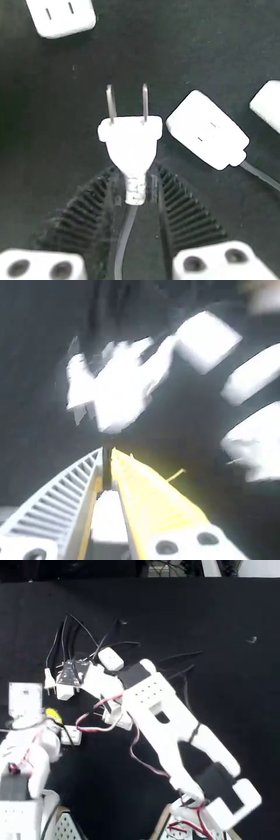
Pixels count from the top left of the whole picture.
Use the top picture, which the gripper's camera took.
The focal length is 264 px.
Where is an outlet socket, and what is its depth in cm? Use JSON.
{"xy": [61, 14], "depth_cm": 13.7}
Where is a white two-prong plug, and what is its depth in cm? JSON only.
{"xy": [130, 137], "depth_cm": 10.6}
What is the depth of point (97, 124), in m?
0.18
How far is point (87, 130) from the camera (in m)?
0.18
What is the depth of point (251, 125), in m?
0.19
